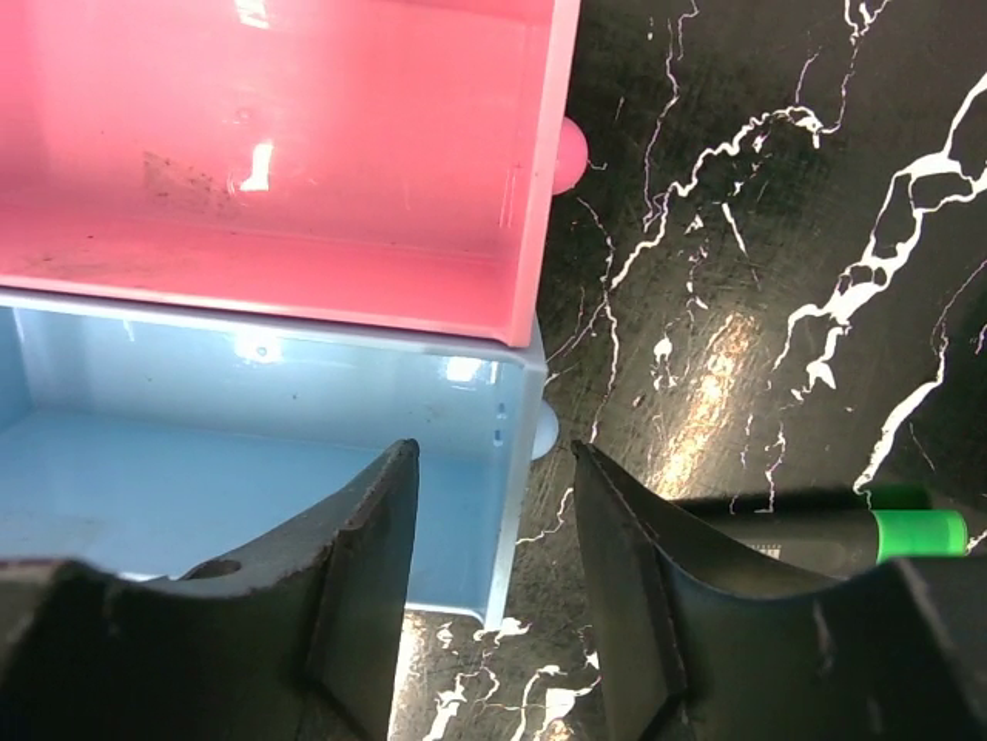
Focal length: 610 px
Hooking the pink bin at (341,161) and towing it rightward across the picture would take it which way, away from the centre or toward the centre?
Toward the centre.

Turning the camera which way, right or left, would fail to move the blue plastic box at (165,433) toward the centre of the frame?
Right.

If I poke the blue plastic box at (165,433) on its right side, will it slide toward the centre of the photo?
No.

